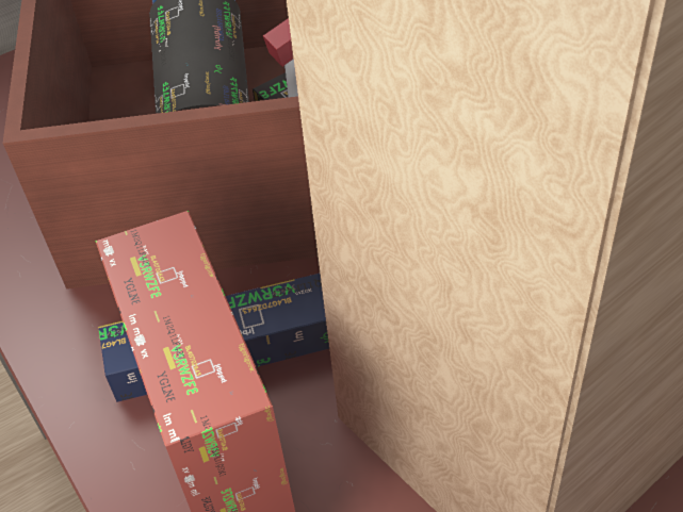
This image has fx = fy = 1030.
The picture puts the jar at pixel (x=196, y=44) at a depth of 84.2cm.
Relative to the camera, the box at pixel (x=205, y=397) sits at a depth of 56.5cm.
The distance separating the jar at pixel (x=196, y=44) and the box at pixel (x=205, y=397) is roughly 37.5cm.
